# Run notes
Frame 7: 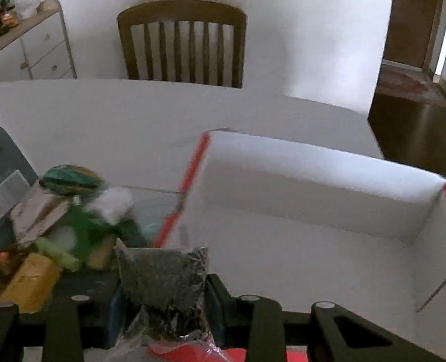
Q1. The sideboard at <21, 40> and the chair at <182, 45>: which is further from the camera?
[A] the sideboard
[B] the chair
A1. [B] the chair

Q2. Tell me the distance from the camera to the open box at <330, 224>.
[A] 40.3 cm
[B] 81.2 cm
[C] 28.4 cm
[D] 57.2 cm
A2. [A] 40.3 cm

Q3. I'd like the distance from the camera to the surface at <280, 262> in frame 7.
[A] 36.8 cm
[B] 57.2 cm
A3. [A] 36.8 cm

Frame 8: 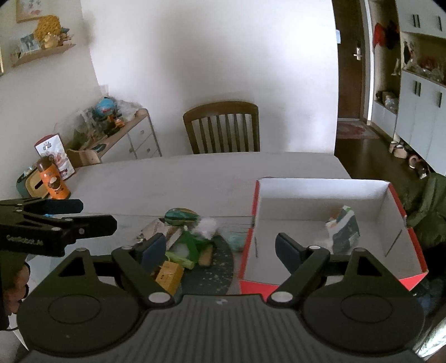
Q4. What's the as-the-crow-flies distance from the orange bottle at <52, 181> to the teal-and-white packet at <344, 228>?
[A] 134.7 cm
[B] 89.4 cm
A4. [B] 89.4 cm

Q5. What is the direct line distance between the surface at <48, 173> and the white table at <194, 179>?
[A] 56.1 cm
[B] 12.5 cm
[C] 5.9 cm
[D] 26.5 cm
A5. [A] 56.1 cm

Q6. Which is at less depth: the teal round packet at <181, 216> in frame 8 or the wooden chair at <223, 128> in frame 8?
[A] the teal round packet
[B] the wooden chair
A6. [A] the teal round packet

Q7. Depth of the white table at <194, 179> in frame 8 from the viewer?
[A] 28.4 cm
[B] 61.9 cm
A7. [B] 61.9 cm

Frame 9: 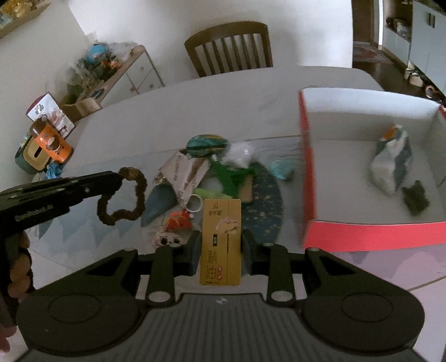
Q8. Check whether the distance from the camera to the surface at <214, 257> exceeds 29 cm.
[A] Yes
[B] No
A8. [B] No

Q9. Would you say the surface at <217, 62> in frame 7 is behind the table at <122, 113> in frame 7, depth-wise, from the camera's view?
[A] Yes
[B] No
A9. [A] Yes

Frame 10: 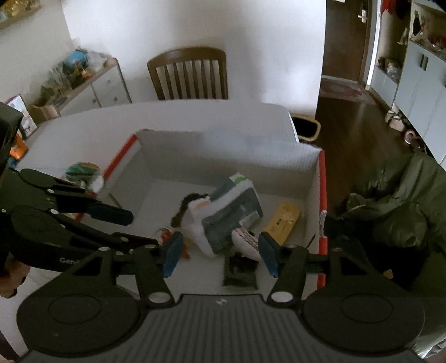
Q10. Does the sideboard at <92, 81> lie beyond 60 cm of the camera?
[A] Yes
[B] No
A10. [A] Yes

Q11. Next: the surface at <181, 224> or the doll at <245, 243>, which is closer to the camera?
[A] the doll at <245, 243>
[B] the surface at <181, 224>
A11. [A] the doll at <245, 243>

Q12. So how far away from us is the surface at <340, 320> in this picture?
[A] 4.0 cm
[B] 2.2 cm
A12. [A] 4.0 cm

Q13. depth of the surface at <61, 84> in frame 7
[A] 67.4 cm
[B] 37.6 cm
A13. [A] 67.4 cm

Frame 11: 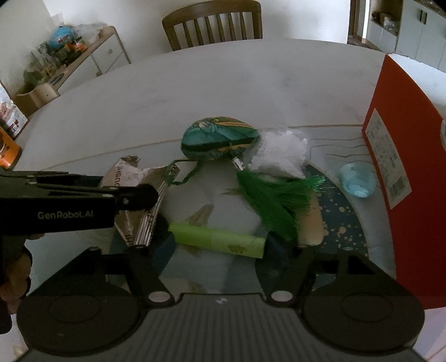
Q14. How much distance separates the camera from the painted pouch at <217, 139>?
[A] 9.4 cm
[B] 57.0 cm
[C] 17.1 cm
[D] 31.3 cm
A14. [C] 17.1 cm

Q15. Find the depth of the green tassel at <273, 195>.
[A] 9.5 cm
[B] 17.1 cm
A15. [B] 17.1 cm

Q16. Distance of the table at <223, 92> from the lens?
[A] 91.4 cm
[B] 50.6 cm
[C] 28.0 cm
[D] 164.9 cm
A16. [C] 28.0 cm

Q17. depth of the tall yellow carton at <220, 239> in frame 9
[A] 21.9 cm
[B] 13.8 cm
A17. [B] 13.8 cm

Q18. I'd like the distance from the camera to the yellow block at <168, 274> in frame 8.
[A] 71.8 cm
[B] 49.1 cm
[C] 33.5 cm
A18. [C] 33.5 cm

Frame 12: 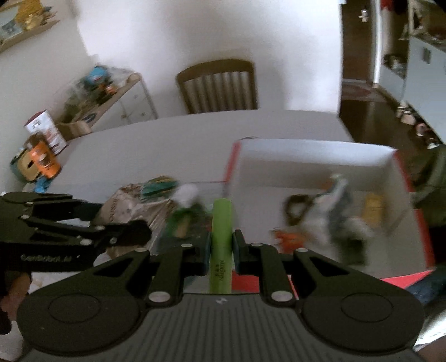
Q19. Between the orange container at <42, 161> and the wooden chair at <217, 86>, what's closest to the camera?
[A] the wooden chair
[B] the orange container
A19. [B] the orange container

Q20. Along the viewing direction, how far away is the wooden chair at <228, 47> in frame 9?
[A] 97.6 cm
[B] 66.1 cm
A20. [A] 97.6 cm

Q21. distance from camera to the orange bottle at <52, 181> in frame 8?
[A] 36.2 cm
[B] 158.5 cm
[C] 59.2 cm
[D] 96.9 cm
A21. [C] 59.2 cm

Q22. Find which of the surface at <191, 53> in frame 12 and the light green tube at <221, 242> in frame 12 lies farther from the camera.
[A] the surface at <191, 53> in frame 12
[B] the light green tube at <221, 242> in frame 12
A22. [A] the surface at <191, 53> in frame 12

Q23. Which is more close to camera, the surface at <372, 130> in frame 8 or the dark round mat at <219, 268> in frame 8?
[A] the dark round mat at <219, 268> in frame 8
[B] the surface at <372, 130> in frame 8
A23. [A] the dark round mat at <219, 268> in frame 8

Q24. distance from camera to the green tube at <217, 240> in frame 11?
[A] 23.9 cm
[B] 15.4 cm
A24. [B] 15.4 cm

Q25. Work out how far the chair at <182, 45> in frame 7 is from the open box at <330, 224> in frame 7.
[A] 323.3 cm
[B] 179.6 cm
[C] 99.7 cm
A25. [C] 99.7 cm

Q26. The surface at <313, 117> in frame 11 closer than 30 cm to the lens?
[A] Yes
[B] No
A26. [A] Yes

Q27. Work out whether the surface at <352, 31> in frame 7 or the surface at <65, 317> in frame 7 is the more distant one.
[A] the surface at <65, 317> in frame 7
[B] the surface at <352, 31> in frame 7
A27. [B] the surface at <352, 31> in frame 7

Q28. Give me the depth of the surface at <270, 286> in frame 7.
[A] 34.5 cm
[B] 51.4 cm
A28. [A] 34.5 cm

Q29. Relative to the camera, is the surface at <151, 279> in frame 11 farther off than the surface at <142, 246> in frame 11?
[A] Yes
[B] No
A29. [B] No

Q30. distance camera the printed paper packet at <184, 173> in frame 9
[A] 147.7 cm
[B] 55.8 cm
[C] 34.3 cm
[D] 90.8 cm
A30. [C] 34.3 cm

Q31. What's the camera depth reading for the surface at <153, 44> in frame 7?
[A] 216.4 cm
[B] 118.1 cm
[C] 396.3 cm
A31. [B] 118.1 cm

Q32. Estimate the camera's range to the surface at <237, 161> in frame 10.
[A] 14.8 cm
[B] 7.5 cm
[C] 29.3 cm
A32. [C] 29.3 cm

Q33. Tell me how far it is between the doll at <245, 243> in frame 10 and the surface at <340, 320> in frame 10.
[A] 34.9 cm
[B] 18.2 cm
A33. [B] 18.2 cm

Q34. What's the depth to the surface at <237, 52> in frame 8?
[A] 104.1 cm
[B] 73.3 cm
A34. [A] 104.1 cm

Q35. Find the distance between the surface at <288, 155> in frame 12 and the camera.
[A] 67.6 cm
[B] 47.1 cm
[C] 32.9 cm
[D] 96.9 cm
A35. [C] 32.9 cm

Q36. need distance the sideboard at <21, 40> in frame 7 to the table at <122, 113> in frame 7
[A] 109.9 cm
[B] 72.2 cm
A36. [B] 72.2 cm

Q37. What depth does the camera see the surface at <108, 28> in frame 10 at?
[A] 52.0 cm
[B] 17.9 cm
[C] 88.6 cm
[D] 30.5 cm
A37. [C] 88.6 cm

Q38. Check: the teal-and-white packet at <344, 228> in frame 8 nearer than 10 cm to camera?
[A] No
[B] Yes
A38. [A] No

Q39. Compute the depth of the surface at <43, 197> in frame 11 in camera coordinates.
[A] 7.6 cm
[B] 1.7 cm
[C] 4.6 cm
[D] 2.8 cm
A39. [A] 7.6 cm

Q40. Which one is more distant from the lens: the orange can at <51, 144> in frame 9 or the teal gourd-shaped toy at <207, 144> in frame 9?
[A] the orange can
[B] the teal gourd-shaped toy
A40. [A] the orange can

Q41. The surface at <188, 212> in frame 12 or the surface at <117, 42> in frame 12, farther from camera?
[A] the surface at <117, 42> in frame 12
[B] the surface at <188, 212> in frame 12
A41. [A] the surface at <117, 42> in frame 12

